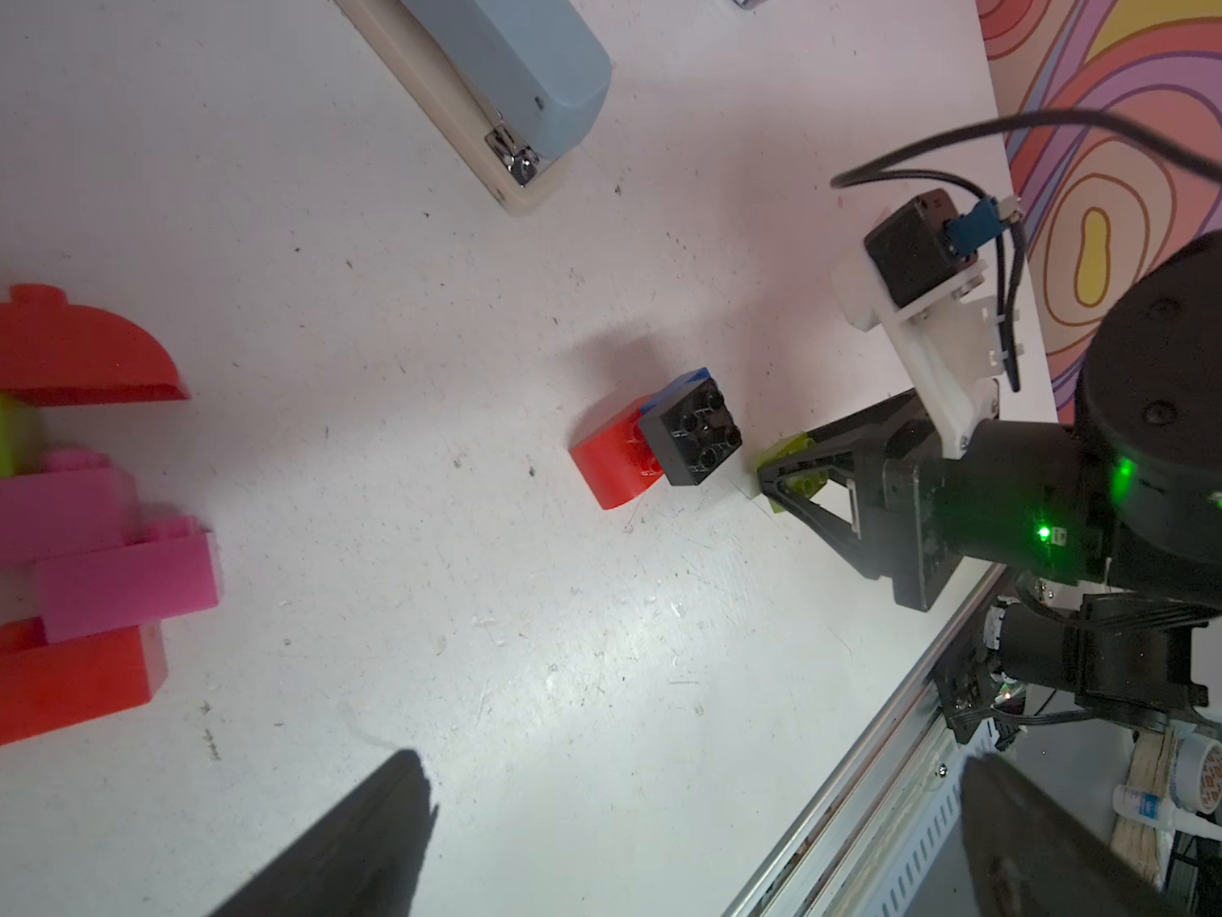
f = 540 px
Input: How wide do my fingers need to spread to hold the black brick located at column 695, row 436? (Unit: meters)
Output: Approx. 0.037 m.
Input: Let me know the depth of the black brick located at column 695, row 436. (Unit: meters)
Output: Approx. 0.222 m.
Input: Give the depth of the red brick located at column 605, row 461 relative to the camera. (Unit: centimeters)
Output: Approx. 24.2 cm.
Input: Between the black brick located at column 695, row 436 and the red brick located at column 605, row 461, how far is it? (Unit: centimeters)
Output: Approx. 4.5 cm.
